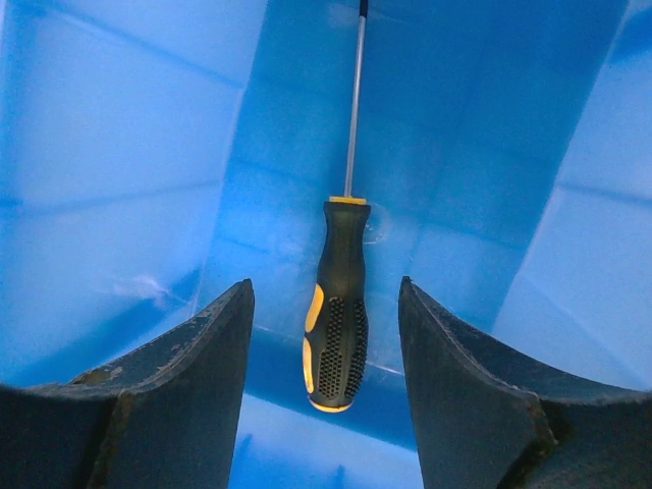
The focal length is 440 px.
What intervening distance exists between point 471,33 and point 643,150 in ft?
0.245

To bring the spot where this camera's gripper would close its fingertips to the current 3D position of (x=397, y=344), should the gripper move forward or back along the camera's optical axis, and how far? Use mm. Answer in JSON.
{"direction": "forward", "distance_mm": 42}

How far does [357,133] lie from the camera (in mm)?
173

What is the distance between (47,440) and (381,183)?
0.148 meters

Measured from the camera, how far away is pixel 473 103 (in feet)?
0.546

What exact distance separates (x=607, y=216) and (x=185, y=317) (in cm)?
16.2

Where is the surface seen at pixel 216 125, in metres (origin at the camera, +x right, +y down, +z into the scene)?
(-0.040, -0.043, 0.159)

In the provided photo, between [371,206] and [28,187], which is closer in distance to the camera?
[28,187]

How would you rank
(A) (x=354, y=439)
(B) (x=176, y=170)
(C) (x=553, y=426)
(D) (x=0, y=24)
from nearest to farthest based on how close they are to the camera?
(C) (x=553, y=426) → (D) (x=0, y=24) → (B) (x=176, y=170) → (A) (x=354, y=439)

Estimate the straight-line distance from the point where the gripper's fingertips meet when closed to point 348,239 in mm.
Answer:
28

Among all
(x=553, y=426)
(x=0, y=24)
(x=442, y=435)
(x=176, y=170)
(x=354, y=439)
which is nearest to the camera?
(x=553, y=426)

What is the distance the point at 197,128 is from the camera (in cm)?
14.5

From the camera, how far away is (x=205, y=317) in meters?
0.110

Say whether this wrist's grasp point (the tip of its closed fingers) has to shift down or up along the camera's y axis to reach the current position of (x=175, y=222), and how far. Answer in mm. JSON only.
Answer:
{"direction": "up", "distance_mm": 24}

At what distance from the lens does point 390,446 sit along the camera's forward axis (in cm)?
19.9

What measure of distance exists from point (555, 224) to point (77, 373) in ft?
0.541

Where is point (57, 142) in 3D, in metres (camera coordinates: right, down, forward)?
(-0.055, -0.021, 0.088)

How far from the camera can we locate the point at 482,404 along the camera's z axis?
7.0cm

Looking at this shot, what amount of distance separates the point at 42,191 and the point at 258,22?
11.0cm

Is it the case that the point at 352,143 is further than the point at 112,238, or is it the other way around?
the point at 352,143

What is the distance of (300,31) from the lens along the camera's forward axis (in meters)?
0.167

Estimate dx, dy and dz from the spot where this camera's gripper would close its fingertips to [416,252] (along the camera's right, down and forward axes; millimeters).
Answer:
(38, -13, 32)

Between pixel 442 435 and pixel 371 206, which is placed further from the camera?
pixel 371 206

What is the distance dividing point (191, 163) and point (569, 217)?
0.436 feet

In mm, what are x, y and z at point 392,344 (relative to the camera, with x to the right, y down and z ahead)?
(29, 44, 192)

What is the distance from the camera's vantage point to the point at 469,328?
10.2 centimetres

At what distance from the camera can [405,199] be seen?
0.582 ft
